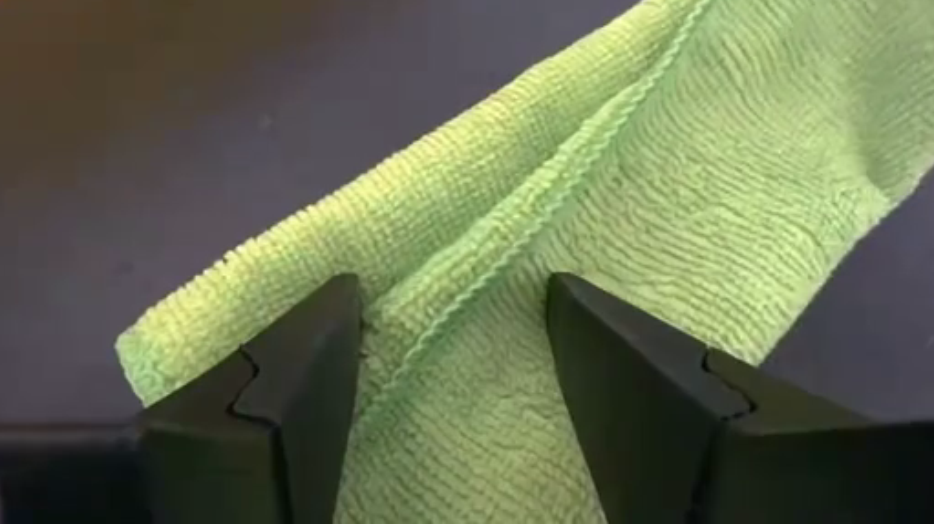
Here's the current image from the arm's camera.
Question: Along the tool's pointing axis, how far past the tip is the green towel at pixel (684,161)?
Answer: 1.9cm.

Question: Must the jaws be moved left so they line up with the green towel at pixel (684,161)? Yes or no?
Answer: no

